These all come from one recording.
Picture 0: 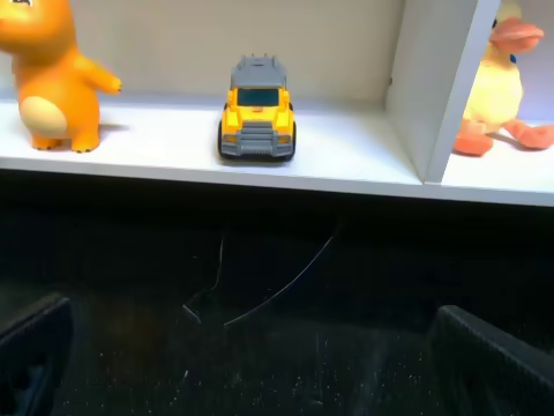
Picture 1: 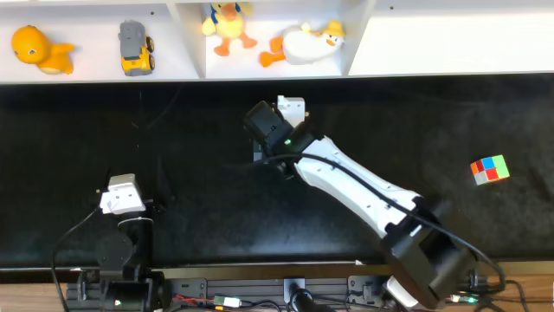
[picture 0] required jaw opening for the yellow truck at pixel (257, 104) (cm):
5.3
